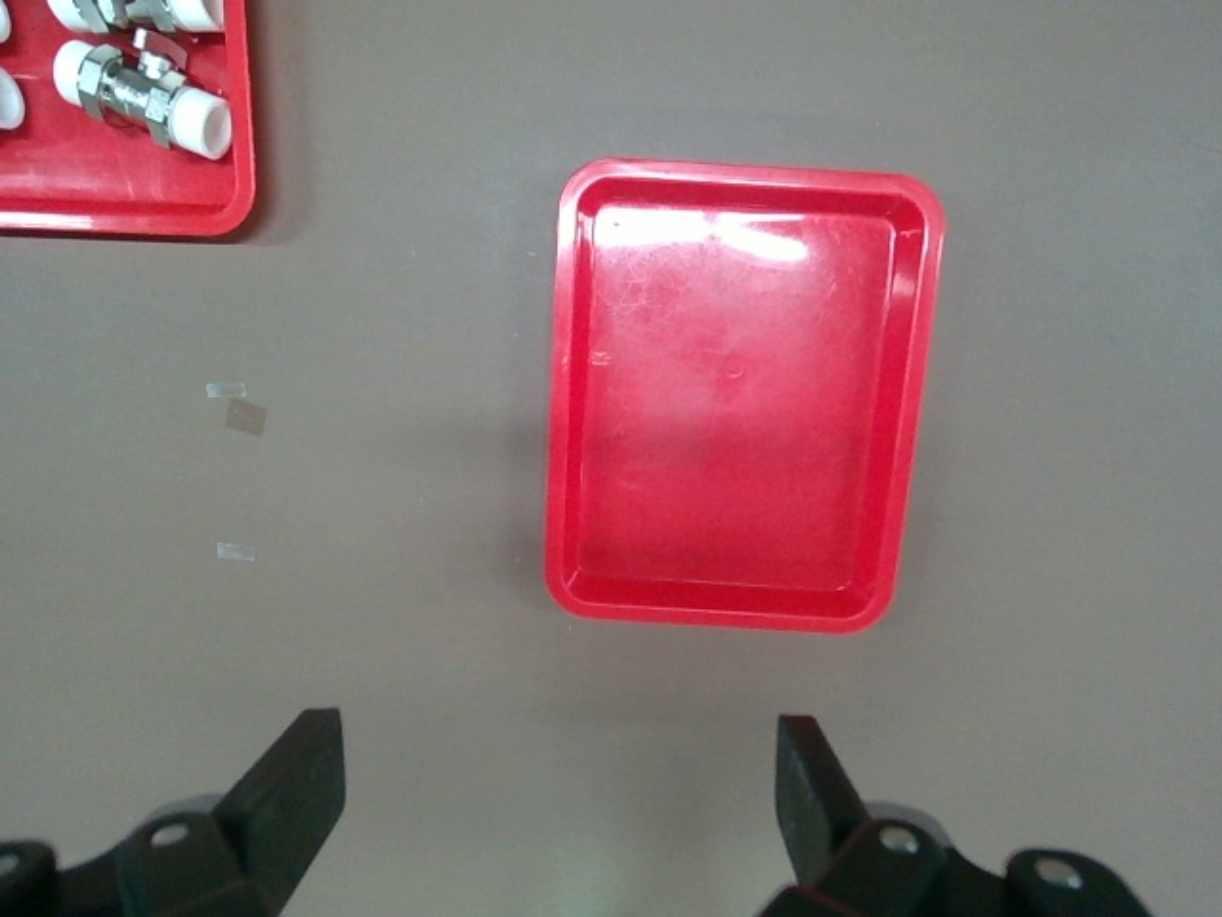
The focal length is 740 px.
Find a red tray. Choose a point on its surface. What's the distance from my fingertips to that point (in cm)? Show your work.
Where the fingertips would meet: pixel (567, 730), depth ≈ 16.4 cm
Red tray: pixel (745, 310), depth ≈ 54.1 cm
Ahead = object depth − fingertip depth = 54.1 − 16.4 = 37.7 cm
Right of the fingertips ≈ 10.6 cm
Down from the fingertips ≈ -17.0 cm
Distance = √(ahead² + right² + down²) = √(37.7² + 10.6² + (-17.0)²) = 42.7 cm
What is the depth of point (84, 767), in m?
0.641
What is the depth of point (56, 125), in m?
0.528
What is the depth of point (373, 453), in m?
0.575
